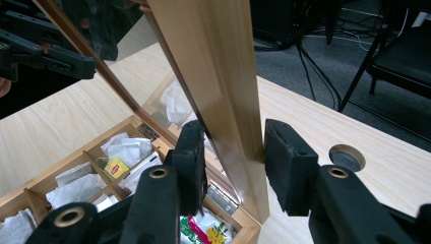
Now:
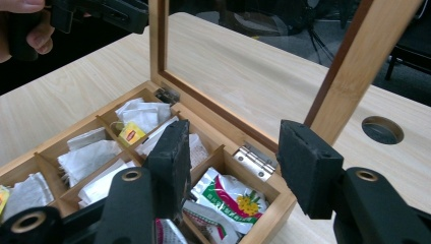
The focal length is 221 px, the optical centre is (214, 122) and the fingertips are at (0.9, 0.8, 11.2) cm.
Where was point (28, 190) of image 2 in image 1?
[17, 226]
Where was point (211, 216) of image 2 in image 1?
out of view
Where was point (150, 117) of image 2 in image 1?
[133, 152]
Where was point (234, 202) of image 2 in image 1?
[204, 234]
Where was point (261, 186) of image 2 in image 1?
[229, 219]
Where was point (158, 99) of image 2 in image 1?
[140, 134]
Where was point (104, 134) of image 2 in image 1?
[90, 168]
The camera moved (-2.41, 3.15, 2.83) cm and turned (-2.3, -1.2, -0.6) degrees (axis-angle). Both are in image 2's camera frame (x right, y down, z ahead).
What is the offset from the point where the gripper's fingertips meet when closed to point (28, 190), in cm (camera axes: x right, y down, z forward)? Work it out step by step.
In image 1: (17, 226)
Lens distortion: small
Without the rotation = (17, 226) rotated by (2.3, 1.2, 0.6) degrees = (27, 212)
Shift in y = 212 − 190 = 22 px
Pixels from centre = 212 − 122 = 90 px
Depth = (focal length × move down − pixels from centre × move ahead) ÷ shift = (221 × 3.15 − 90 × 2.83) ÷ 22 = (696.15 − 254.7) ÷ 22 = 441.45 ÷ 22 = 20.1 cm
Right of the camera ≈ -17.1 cm
Down from the camera ≈ 6.2 cm
From the fingertips = (right, down, depth) − fingertips = (-17.1, 6.2, 20.1) − (0.9, 0.8, 11.2) = (-18.0, 5.4, 8.9) cm
Between the fingers? no
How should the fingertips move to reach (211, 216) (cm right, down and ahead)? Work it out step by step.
In image 1: out of view, so can't triangulate
Depth by eye ≈ 17.5 cm
Right of the camera = (x − centre x) × depth ÷ focal length = (211 − 214) × 17.5 ÷ 221 = -0.2 cm
Down from the camera = (y − centre y) × depth ÷ focal length = (216 − 122) × 17.5 ÷ 221 = 7.4 cm
From the fingertips = (right, down, depth) − fingertips = (-0.2, 7.4, 17.5) − (0.9, 0.8, 11.2) = (-1.1, 6.6, 6.3) cm
Between the fingers? no
